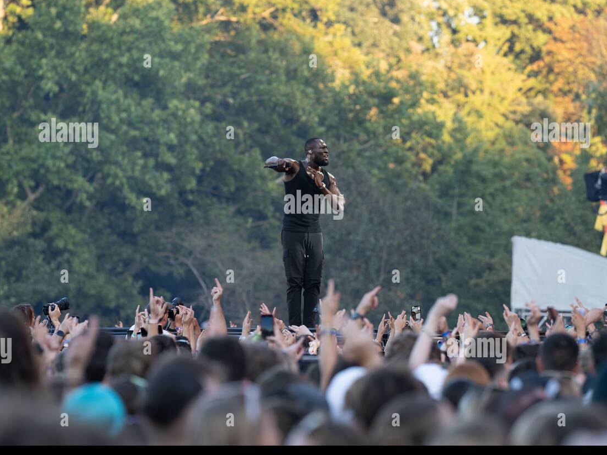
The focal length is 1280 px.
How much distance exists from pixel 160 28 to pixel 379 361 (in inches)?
1183

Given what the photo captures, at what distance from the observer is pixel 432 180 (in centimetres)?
3904

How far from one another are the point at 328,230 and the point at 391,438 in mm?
30708

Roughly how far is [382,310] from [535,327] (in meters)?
25.3

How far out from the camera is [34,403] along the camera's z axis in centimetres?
358

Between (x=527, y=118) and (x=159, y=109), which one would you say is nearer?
(x=159, y=109)

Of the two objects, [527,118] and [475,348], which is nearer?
[475,348]

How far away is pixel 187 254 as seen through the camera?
3549cm

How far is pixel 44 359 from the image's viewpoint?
6.67 m

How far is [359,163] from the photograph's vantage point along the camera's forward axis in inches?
1448

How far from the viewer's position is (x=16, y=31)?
116ft

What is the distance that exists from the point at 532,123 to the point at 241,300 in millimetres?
13237

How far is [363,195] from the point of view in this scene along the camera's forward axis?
1382 inches

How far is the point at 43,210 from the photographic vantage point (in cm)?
3553

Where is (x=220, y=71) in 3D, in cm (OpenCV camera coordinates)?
(-250, -471, 3856)

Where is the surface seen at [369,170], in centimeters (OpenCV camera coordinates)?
(199, -171, 3821)

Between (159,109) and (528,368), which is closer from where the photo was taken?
(528,368)

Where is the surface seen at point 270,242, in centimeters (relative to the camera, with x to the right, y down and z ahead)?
(-98, 43, 3766)

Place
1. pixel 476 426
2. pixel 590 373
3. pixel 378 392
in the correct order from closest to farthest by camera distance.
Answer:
pixel 476 426 → pixel 378 392 → pixel 590 373

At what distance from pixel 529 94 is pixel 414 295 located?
44.1 ft

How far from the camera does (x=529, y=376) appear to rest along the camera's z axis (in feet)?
19.0

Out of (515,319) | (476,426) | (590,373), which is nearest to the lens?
(476,426)

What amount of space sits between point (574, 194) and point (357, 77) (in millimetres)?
8018
